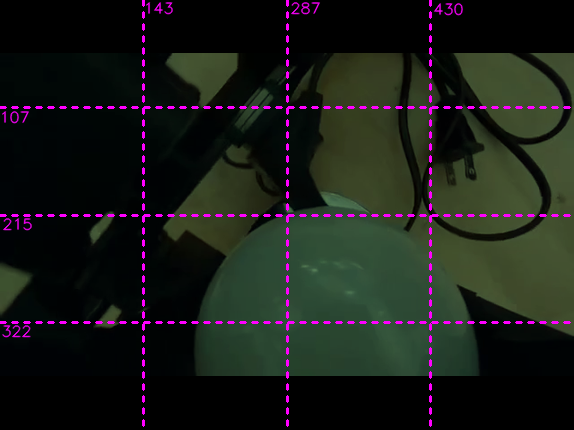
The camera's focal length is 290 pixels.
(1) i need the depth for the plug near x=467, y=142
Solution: about 177 millimetres
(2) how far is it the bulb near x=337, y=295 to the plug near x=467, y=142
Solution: about 164 millimetres
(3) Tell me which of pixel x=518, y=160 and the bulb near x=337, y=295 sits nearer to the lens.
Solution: the bulb near x=337, y=295
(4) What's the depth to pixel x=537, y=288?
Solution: about 183 millimetres
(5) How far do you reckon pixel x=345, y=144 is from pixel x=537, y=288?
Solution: about 153 millimetres
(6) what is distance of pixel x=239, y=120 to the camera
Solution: about 112 millimetres
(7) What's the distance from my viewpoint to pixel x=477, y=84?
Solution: about 182 millimetres
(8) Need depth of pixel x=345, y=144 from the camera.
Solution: about 197 millimetres
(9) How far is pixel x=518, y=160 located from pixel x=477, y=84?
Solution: about 54 millimetres
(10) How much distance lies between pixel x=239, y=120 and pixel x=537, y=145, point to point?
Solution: about 186 millimetres
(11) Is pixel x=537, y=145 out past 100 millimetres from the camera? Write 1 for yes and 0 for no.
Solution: 1
